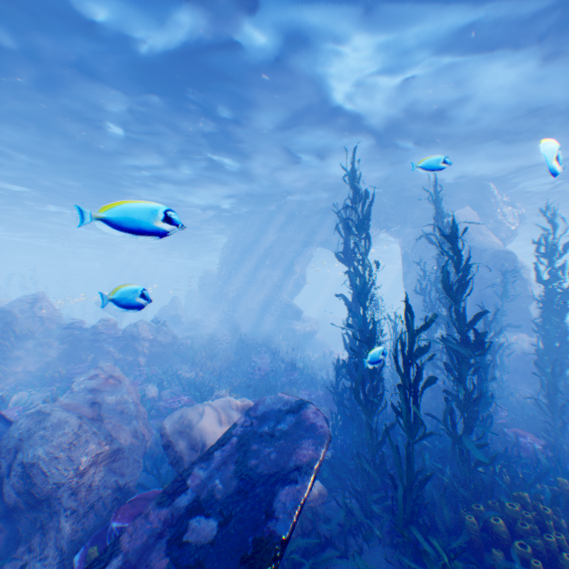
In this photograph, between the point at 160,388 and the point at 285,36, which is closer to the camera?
the point at 285,36

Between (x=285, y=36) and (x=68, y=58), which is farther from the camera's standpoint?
(x=68, y=58)

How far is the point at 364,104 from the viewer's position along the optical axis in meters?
11.8

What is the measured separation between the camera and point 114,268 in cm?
5384

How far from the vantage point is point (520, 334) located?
1342 cm

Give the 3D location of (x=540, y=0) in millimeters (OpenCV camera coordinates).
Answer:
(6924, -7695, 7707)

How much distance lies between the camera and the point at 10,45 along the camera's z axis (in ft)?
31.3

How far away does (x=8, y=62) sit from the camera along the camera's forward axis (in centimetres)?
1021

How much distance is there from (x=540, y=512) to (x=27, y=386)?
16.4 metres

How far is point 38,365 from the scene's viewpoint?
12.6 meters

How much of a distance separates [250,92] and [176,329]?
21.1 meters

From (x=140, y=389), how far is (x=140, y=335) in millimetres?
3020

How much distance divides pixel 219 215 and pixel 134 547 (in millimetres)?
25772

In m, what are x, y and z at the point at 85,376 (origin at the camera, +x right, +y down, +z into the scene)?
(-6.15, 2.85, 8.81)

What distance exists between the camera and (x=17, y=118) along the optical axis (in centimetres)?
1335

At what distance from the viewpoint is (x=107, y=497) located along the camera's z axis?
5.41 meters

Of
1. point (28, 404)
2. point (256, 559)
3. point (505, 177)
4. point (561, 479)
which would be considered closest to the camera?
point (256, 559)

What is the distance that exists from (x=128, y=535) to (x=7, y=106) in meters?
17.5

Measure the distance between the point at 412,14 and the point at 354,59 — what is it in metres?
2.00

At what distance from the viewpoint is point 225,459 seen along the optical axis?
4211 mm

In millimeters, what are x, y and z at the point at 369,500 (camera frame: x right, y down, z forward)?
(1640, 4165, 5496)

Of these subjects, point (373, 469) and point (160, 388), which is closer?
point (373, 469)

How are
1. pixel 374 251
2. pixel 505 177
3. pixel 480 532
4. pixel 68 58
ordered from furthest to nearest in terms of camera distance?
pixel 374 251, pixel 505 177, pixel 68 58, pixel 480 532
